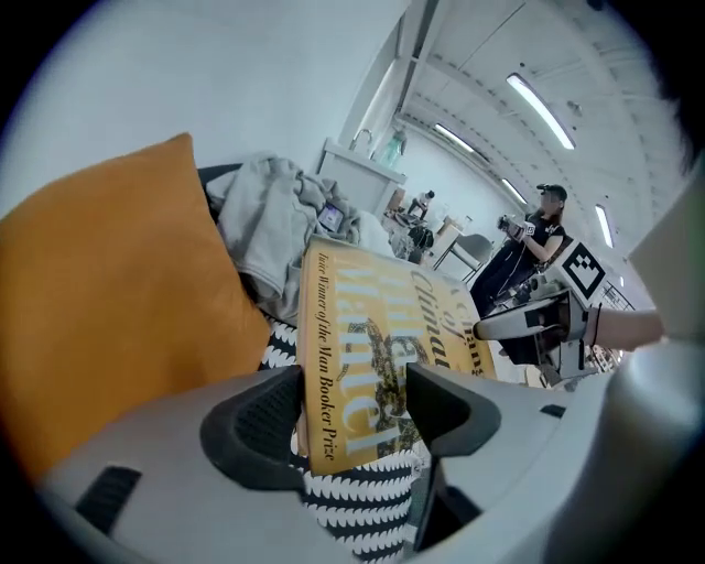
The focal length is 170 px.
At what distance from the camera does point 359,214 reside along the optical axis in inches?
20.24

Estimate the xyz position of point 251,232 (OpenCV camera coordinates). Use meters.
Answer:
(-0.185, -0.097, 0.271)

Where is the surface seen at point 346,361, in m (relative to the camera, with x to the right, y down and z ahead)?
(-0.003, 0.042, 0.088)

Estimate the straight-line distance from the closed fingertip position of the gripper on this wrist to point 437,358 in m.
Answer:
0.06

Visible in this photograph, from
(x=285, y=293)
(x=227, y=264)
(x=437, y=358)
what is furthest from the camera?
(x=285, y=293)

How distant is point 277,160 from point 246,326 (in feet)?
1.32

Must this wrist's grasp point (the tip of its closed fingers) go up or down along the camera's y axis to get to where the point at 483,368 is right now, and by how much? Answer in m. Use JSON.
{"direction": "down", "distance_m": 0.022}

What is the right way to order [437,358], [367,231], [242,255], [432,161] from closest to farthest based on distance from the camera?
[437,358]
[242,255]
[367,231]
[432,161]

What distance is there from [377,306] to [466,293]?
0.371ft

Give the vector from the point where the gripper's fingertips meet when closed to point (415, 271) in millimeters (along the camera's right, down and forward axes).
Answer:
(45, -65, 24)

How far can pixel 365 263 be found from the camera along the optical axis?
0.386 feet

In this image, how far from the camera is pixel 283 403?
0.06 m

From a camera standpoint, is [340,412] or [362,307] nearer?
[340,412]

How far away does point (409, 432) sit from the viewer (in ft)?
0.26

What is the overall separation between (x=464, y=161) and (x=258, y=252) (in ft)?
19.34

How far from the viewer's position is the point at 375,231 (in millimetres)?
504

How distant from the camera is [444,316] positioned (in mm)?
129

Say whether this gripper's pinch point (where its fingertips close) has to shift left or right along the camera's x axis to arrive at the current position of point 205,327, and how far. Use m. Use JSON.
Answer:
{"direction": "left", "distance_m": 0.194}

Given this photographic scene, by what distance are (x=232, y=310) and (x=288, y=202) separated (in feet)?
0.82

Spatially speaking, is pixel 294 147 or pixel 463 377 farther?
pixel 294 147

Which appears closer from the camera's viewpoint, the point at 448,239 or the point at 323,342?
the point at 323,342

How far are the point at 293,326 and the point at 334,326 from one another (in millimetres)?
329

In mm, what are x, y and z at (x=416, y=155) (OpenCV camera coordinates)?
(1819, -3670, 3817)

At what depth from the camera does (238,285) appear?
240 mm

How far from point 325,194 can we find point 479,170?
5854 mm

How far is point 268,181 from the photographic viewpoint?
12.22 inches

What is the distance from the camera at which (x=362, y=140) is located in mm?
1102
